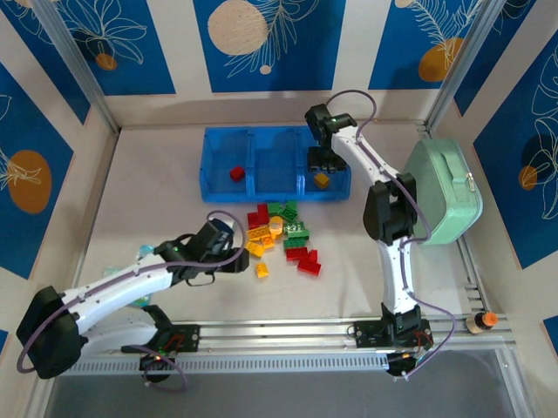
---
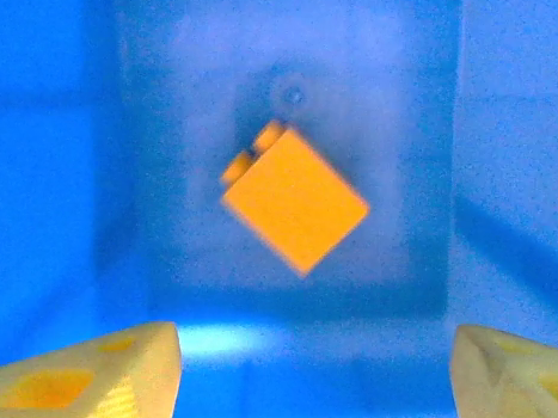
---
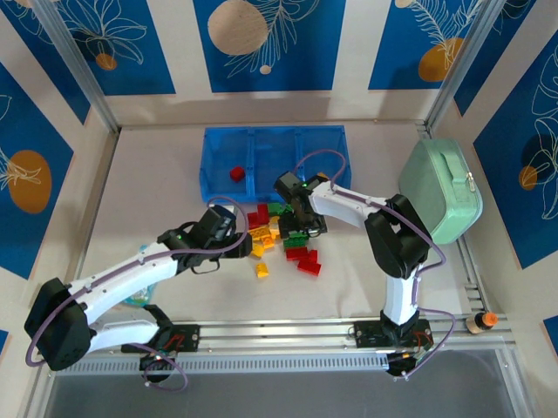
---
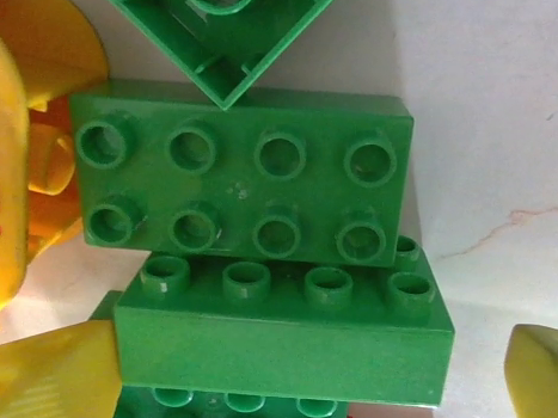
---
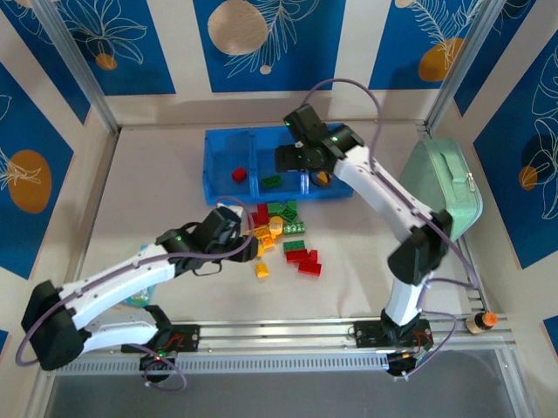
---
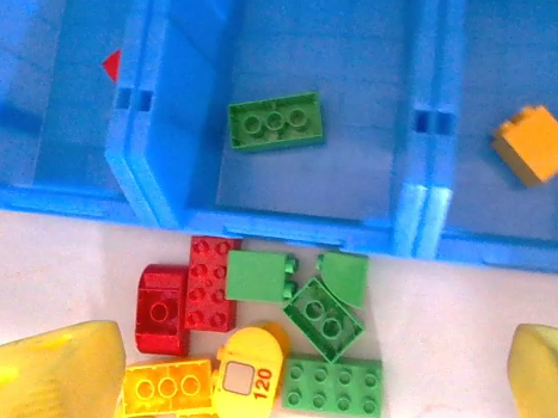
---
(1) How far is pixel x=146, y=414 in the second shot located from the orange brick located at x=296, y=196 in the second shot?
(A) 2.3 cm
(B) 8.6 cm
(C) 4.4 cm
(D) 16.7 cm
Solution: B
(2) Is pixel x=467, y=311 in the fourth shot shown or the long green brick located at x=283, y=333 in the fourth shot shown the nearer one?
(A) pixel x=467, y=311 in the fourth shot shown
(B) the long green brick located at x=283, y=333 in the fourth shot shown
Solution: B
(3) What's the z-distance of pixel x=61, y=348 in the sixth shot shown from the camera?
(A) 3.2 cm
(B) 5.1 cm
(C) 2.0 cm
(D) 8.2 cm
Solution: D
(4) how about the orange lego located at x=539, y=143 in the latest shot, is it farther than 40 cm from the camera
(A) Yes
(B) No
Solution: B
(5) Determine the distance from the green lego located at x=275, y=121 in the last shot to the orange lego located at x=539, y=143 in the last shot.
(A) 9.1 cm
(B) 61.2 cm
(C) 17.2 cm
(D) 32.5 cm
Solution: C
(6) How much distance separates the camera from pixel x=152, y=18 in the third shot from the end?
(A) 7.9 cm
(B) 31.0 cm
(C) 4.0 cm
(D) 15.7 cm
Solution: A
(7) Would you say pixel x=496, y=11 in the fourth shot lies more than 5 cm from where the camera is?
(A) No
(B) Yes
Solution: B
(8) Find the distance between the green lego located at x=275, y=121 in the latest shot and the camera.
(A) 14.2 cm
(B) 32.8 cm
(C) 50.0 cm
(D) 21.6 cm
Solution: B
